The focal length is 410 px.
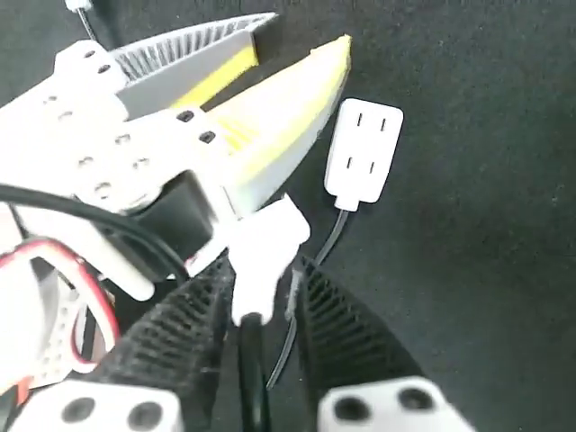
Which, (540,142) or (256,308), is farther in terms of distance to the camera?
(540,142)

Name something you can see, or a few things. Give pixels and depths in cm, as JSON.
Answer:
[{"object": "white two-prong plug", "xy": [265, 238], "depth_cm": 13.0}, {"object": "outlet socket", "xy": [362, 148], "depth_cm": 21.2}]

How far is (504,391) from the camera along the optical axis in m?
0.26

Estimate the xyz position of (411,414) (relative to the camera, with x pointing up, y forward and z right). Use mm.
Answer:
(-36, 73, 23)

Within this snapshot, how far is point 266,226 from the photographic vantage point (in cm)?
13.2

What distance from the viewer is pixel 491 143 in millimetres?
222

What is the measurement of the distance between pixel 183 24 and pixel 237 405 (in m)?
0.23

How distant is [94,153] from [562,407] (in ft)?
1.01

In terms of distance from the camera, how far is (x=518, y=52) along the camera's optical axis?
0.692ft

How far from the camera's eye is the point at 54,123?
0.401ft

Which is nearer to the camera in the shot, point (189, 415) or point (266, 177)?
point (189, 415)

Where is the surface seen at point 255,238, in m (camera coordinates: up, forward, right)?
(-0.008, 0.130, -0.009)

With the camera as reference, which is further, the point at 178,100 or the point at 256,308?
the point at 178,100

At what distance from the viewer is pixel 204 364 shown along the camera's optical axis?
3.48 inches

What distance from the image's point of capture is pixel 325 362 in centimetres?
8.7

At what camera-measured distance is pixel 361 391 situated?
78mm

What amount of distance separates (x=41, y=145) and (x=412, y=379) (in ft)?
0.37

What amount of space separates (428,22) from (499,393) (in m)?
0.23
